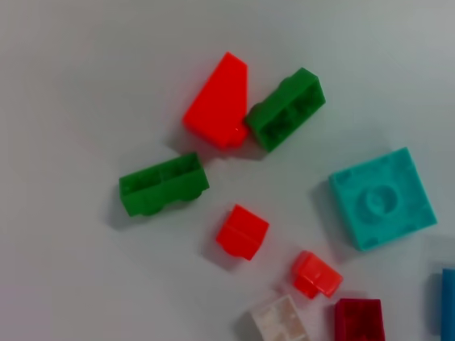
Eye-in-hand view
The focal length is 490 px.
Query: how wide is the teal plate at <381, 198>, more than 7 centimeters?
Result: No.
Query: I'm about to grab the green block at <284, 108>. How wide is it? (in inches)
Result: 0.7 inches.
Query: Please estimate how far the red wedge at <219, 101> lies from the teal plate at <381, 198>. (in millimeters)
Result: 72 millimeters.
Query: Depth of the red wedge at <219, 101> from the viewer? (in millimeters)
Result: 183 millimeters.
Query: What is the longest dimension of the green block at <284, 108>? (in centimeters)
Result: 3.2 centimeters.
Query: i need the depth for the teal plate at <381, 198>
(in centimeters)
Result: 19.0 centimeters.
